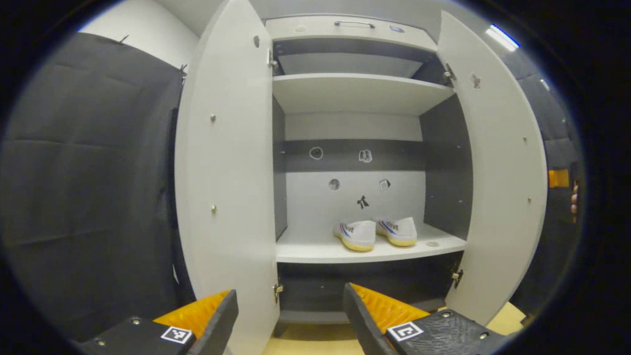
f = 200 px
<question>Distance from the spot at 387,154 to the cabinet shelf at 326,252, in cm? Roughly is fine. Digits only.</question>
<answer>44</answer>
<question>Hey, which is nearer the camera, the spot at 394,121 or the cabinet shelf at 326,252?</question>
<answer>cabinet shelf at 326,252</answer>
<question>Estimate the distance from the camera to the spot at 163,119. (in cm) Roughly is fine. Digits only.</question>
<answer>86</answer>
